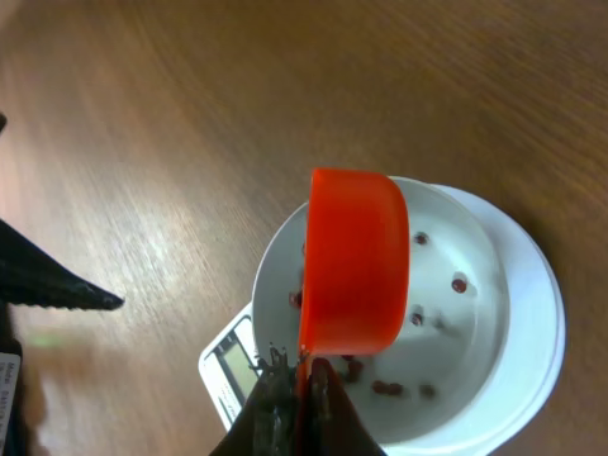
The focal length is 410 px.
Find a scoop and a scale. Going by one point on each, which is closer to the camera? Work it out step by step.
Scoop: pixel (357, 233), depth ≈ 10.1 cm
Scale: pixel (509, 399), depth ≈ 18.9 cm
Depths: 10.1 < 18.9
Closer: scoop
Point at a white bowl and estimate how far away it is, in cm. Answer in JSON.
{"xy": [440, 356], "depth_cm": 19.8}
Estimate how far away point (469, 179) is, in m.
0.267
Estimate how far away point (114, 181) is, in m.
0.440
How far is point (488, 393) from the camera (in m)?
0.193
